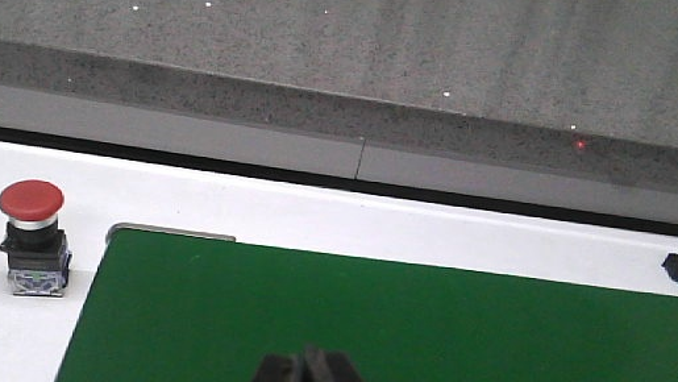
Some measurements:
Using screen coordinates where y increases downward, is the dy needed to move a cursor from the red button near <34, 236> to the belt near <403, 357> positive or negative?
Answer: Positive.
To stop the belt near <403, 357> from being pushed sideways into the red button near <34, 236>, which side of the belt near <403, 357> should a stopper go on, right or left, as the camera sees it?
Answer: Left.
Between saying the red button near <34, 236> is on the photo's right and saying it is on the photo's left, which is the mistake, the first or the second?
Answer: The first.
